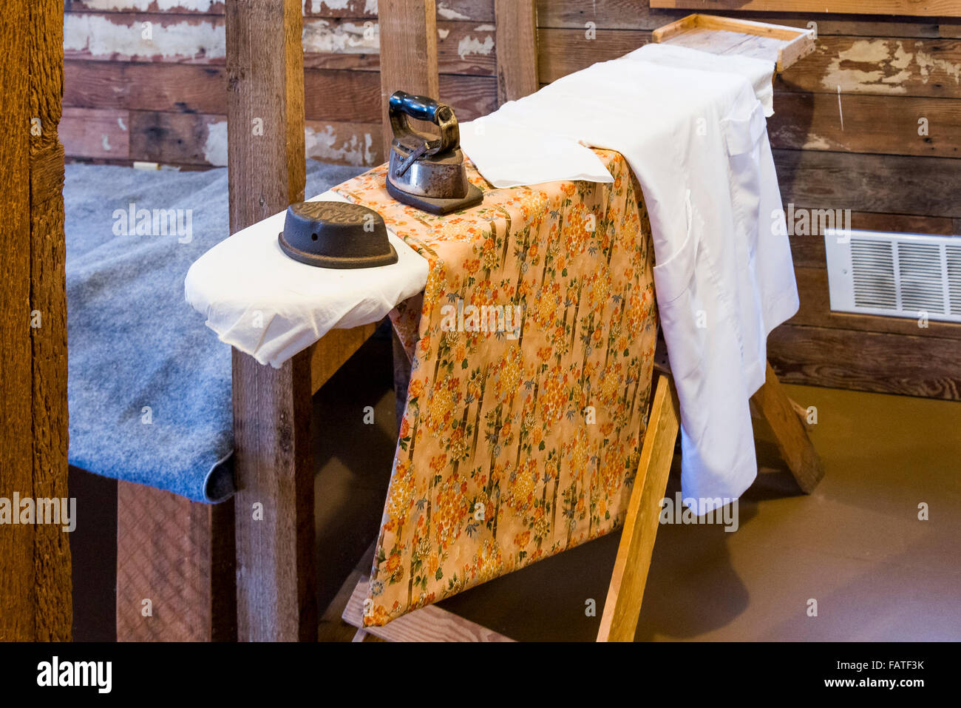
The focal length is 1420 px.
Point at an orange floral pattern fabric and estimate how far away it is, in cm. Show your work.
Position in the image: (513, 381)
Edges: (460, 589), (602, 150)
Size in pixels = √((602 - 460)² + (589 - 150)²) = 461 px
True size ≈ 71.9 cm
Distance from the camera = focal length × true size / size in pixels = 1420 × 71.9 / 461 = 221.5 cm
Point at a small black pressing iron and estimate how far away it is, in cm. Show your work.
Position in the image: (428, 157)
Edges: (403, 92), (447, 213)
Size in pixels = √((447 - 403)² + (213 - 92)²) = 129 px
True size ≈ 19.6 cm
Distance from the camera = focal length × true size / size in pixels = 1420 × 19.6 / 129 = 215.8 cm
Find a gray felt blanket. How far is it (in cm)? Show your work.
Position in the image: (150, 327)
Edges: (147, 172), (153, 486)
Size in pixels = √((153 - 147)² + (486 - 172)²) = 314 px
True size ≈ 64.4 cm
Distance from the camera = focal length × true size / size in pixels = 1420 × 64.4 / 314 = 291.2 cm
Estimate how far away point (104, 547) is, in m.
3.242
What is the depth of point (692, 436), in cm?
257.5
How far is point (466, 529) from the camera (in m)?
2.179
